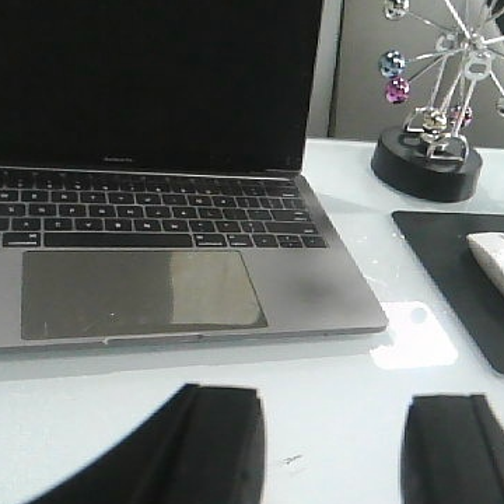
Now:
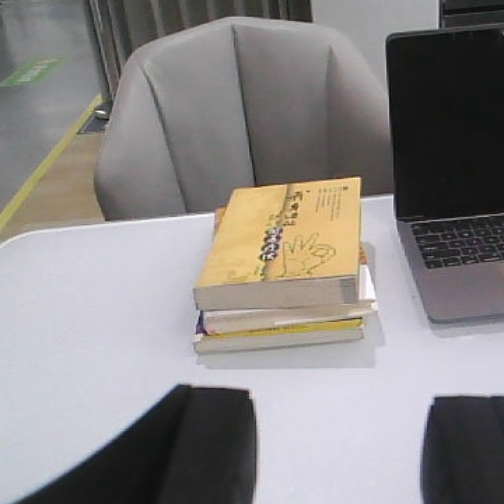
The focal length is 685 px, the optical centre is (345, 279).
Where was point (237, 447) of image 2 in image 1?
on the gripper
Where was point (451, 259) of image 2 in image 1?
out of view
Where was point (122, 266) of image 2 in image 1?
out of view
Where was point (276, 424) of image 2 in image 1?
out of view
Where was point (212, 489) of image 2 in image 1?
on the gripper
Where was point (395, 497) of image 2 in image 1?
out of view
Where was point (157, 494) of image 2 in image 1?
on the gripper
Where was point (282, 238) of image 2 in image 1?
out of view
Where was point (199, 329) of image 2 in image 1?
out of view
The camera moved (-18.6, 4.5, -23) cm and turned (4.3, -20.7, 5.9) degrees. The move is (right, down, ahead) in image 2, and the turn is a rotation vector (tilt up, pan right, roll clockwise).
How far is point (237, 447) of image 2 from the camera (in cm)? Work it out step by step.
In image 1: it moves with the camera, so can't triangulate
Estimated depth: about 9.7 cm
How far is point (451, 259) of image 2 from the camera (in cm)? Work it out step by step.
In image 1: out of view, so can't triangulate
Estimated depth: about 71.2 cm
